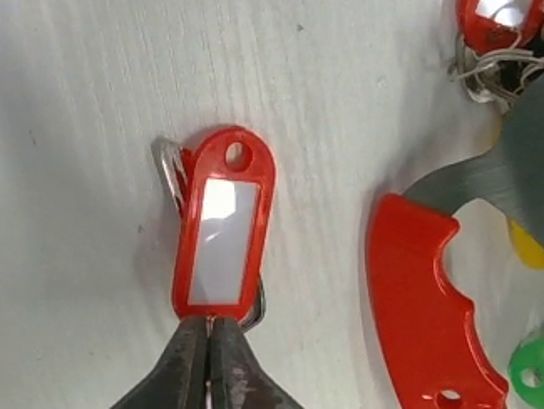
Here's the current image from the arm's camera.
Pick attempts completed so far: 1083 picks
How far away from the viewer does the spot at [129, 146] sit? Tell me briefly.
Looks like 0.144 m.
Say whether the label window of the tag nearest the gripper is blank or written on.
Blank
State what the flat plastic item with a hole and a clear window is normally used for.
Labelling keys
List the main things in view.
There are red key tags, a tool with a red and grey handle, some metal rings, yellow and green items at the right edge, and dark gripper jaws on a pale surface.
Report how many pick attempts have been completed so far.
1083 picks have been completed so far.
